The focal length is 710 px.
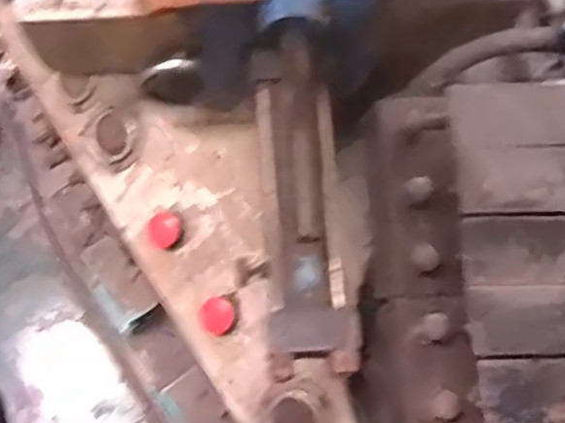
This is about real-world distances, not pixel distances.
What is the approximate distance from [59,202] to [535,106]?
4.205 feet

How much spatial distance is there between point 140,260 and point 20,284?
793mm

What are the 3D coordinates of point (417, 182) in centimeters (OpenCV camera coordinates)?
(9.8, -2.2, 52.2)

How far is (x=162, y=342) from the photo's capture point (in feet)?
4.947

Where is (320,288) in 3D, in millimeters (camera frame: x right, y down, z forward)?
(27, 55, 529)

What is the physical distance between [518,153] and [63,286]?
4.085 feet

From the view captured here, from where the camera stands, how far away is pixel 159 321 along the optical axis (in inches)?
59.45

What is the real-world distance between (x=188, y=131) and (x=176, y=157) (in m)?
0.035

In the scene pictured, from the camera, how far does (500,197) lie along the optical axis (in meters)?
0.506

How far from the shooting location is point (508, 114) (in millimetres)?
516

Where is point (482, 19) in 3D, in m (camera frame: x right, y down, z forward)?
(0.204, -0.198, 0.722)

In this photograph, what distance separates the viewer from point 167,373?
1504mm

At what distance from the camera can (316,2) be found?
1.674ft

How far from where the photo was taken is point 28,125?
1640 millimetres

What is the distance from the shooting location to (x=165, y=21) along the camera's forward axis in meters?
0.691

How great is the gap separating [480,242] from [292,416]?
0.381 meters

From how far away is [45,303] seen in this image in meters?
1.551

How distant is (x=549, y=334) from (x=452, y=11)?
346 mm
